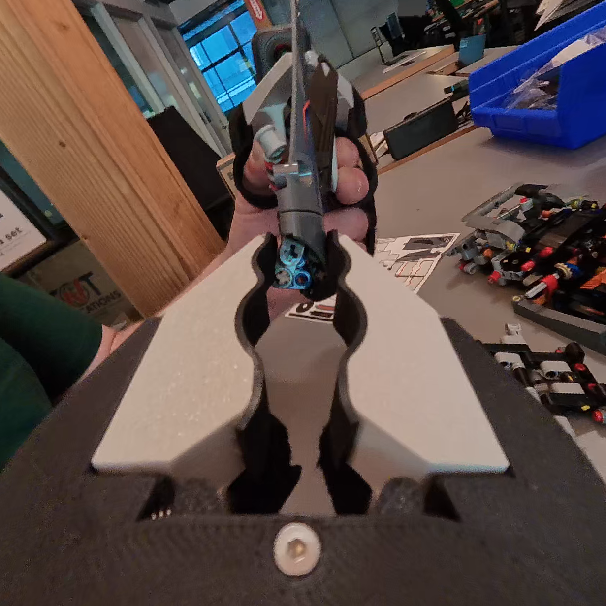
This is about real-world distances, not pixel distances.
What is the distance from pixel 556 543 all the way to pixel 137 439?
0.06 m

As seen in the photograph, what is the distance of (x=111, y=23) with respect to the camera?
12.059 feet

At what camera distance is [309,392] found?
345 mm

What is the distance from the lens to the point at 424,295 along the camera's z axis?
37.5 centimetres

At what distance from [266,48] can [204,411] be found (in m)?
0.29

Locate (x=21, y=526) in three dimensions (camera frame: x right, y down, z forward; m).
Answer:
(-0.039, 0.031, 0.057)

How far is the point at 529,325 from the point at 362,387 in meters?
0.26

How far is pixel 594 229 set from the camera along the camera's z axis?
290 mm

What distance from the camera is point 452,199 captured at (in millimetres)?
505

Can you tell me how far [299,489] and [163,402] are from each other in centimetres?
22.5

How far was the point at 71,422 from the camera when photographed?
70mm

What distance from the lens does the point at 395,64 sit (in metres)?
2.07

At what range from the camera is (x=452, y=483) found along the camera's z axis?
0.06 meters

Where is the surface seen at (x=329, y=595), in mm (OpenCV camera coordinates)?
(3, 33, 48)

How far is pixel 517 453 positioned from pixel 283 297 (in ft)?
0.80

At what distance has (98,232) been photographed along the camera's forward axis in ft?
2.37

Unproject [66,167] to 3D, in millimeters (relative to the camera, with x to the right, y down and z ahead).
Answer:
(-404, -235, 661)
